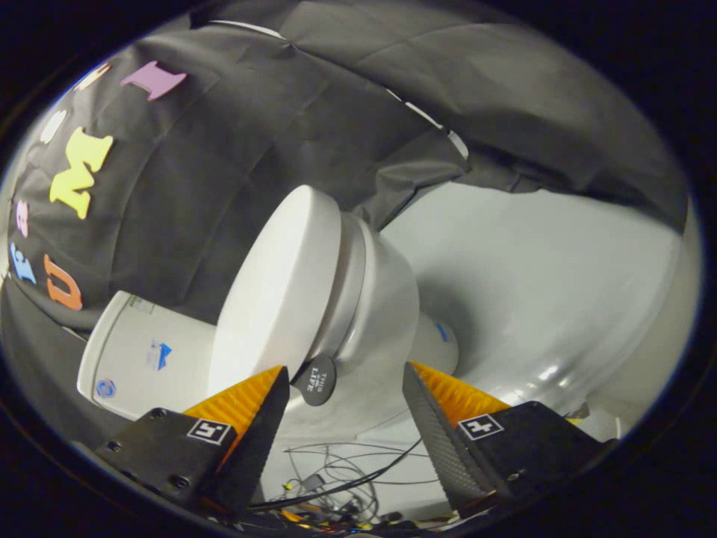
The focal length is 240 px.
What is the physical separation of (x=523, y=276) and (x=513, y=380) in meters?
0.273

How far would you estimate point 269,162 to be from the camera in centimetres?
80.6

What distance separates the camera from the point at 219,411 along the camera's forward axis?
0.077 meters

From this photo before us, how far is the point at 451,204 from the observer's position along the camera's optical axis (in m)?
0.796

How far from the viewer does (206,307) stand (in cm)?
100.2

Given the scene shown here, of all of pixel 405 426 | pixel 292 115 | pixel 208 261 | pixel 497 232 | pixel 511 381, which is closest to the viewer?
pixel 511 381

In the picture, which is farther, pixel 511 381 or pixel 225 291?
pixel 225 291

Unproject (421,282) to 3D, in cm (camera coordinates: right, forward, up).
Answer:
(19.5, 72.7, -4.6)

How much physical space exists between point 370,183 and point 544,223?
28.98 inches

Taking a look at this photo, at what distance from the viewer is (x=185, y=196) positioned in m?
0.708

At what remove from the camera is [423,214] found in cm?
89.2

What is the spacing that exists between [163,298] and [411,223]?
1.206m

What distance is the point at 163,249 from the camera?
76.4 cm

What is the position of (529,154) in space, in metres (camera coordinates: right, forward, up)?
(0.440, 0.418, 0.334)

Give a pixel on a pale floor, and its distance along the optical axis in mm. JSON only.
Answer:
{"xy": [535, 284], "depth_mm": 435}

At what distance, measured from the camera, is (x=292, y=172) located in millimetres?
868

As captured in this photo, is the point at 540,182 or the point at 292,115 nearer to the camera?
the point at 540,182

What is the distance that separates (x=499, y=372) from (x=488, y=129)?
0.660 m
